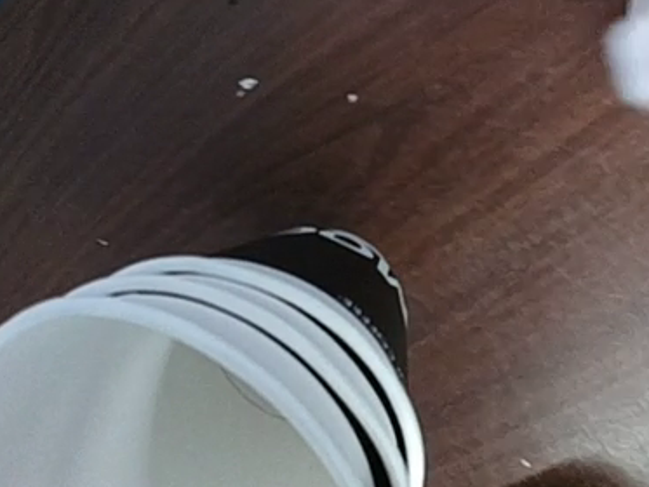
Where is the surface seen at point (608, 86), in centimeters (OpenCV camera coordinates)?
(12.6, -7.0, 23.4)

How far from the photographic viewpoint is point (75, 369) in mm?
127

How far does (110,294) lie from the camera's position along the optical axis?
0.332ft

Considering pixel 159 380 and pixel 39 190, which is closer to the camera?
pixel 159 380

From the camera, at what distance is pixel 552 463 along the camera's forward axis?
267 millimetres

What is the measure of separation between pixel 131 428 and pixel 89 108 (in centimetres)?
23.2

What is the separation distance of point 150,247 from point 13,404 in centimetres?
21.1

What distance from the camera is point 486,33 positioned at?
0.25 m

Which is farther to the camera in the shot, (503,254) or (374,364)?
(503,254)

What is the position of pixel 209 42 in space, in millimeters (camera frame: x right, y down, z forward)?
(-61, -104, 290)

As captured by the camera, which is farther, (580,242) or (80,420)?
(580,242)

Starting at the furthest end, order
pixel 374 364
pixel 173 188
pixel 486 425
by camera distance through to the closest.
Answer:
pixel 173 188 > pixel 486 425 > pixel 374 364

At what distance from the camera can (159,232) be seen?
0.32 metres

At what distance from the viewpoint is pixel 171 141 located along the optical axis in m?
0.30

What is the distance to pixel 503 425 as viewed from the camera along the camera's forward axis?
0.27m

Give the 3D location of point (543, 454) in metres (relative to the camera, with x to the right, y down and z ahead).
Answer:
(0.108, 0.107, 0.268)

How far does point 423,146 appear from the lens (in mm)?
265

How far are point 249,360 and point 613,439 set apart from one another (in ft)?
0.79

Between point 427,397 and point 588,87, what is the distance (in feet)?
0.55

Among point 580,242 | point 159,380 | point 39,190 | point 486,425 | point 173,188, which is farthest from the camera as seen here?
point 39,190

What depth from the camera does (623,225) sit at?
0.791ft

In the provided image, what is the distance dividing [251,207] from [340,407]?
0.677 ft

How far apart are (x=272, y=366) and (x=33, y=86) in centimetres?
31.9
